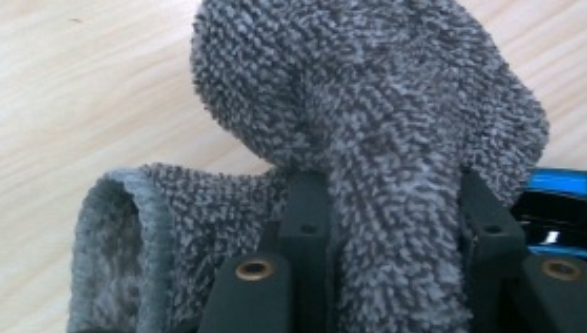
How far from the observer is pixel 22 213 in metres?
0.172

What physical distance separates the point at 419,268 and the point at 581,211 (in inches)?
3.54

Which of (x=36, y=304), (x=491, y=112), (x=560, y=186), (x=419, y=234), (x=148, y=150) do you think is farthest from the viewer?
(x=148, y=150)

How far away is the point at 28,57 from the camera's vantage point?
206 mm

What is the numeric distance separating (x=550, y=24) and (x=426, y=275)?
0.173m

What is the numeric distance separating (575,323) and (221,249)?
0.224 feet

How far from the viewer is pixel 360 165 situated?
7.9cm

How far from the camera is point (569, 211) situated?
128 mm

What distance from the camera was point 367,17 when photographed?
8.7cm

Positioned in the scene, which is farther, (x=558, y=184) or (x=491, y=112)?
(x=558, y=184)

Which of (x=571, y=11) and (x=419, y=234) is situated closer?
(x=419, y=234)

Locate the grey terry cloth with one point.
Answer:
(367,127)

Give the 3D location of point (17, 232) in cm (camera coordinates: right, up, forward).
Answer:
(-9.6, -2.3, 16.9)

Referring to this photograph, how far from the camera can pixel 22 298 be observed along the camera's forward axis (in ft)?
0.519

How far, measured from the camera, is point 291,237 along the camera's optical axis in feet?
0.244

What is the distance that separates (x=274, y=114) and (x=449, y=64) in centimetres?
3.7

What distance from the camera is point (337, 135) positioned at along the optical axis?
0.084 meters

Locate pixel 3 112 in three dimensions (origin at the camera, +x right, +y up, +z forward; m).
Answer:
(-0.115, 0.021, 0.194)
